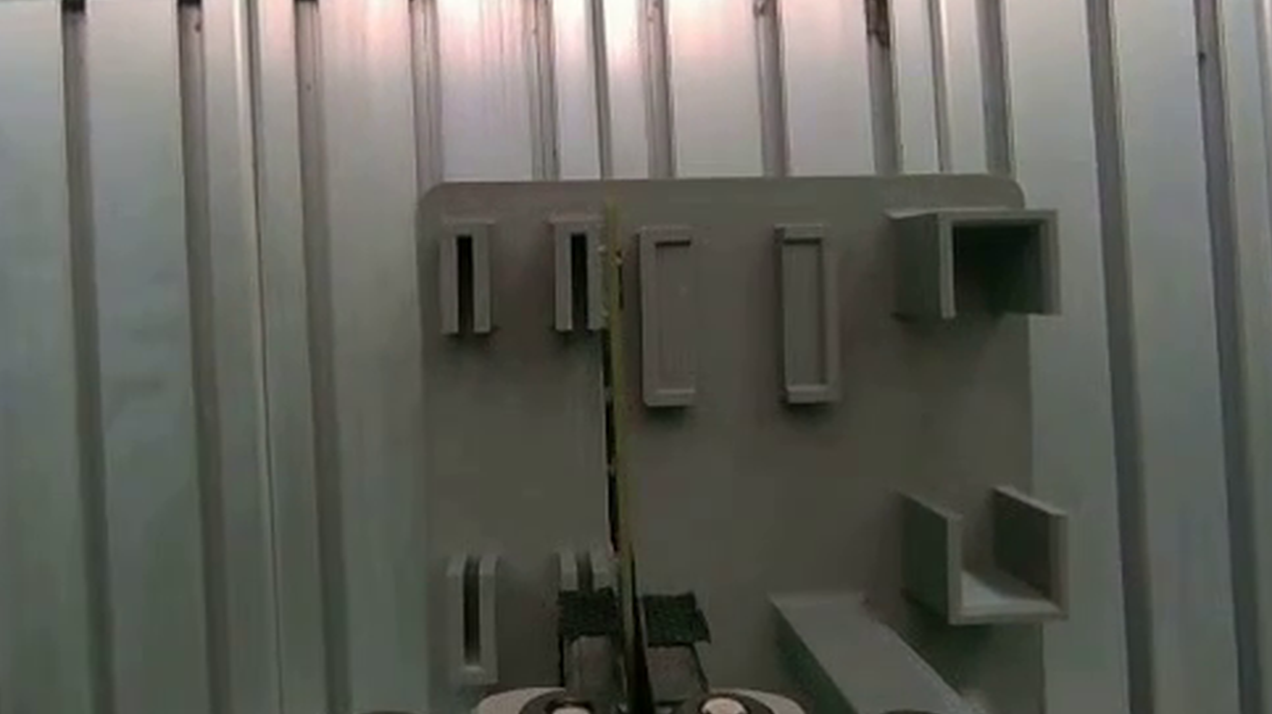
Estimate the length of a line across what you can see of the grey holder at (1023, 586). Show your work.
True span: about 5.1 cm
Edge pixels: (901, 561), (1064, 552)
Span in the image = sqrt((1064 - 901)^2 + (561 - 552)^2) = 163 px
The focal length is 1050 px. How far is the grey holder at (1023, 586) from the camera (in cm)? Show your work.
Distance from the camera = focal length * true span / span in the image = 1050 * 5.1 / 163 = 32.9 cm
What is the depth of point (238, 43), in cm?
36.0
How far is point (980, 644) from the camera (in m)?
0.35
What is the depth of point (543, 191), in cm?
35.3
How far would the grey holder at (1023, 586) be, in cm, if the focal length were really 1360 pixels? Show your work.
Distance from the camera = focal length * true span / span in the image = 1360 * 5.1 / 163 = 42.6 cm
